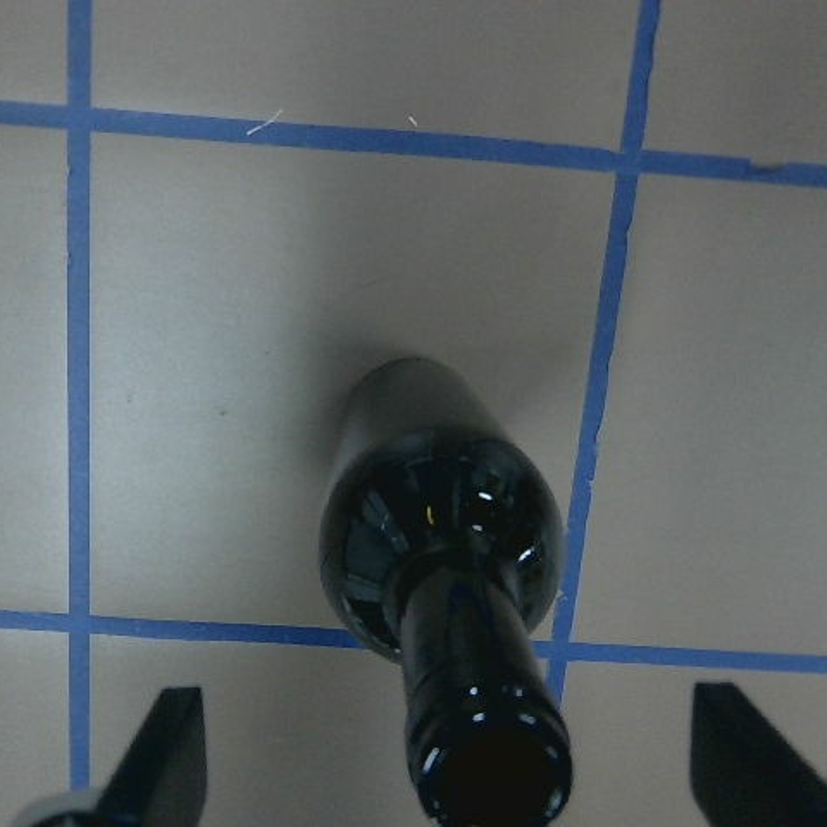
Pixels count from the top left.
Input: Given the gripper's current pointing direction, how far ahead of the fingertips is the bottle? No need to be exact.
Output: 5 cm
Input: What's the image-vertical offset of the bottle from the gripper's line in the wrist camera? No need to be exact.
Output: up 2 cm
